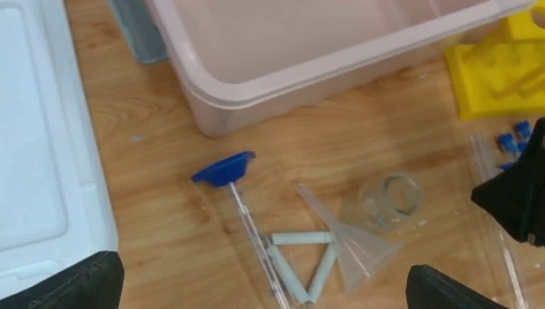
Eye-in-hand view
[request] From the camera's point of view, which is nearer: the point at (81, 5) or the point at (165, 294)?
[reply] point at (165, 294)
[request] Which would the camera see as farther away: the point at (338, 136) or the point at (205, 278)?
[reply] point at (338, 136)
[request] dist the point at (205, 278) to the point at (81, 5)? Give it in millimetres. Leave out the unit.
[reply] 270
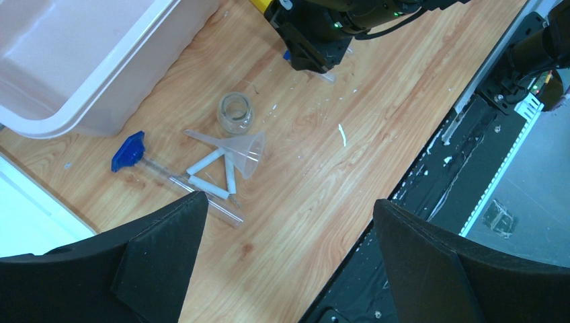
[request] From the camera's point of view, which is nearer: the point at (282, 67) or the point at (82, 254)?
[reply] point at (82, 254)
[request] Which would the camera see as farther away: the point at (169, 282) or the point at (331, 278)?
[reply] point at (331, 278)
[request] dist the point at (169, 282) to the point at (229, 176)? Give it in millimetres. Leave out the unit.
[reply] 278
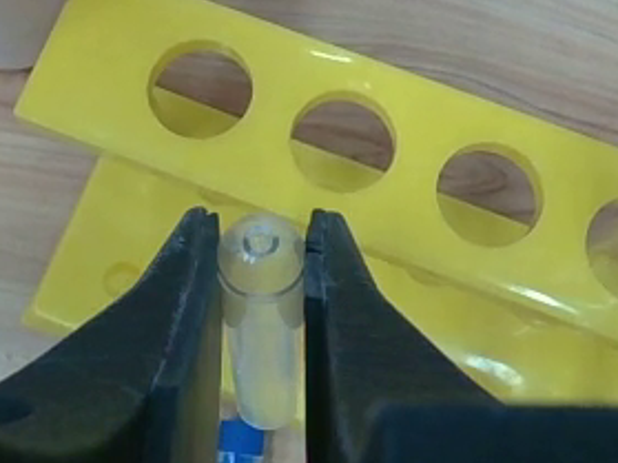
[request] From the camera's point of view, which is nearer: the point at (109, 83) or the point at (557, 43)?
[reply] point at (109, 83)
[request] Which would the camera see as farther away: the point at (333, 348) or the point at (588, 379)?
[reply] point at (588, 379)
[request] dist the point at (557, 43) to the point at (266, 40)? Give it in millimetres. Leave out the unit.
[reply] 132
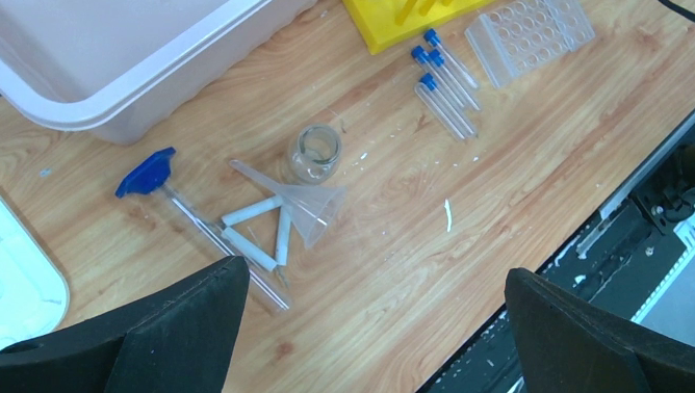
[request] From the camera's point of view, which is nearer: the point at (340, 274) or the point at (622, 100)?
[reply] point at (340, 274)
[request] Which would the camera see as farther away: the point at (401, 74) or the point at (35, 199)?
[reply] point at (401, 74)
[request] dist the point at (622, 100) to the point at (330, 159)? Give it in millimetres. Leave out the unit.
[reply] 417
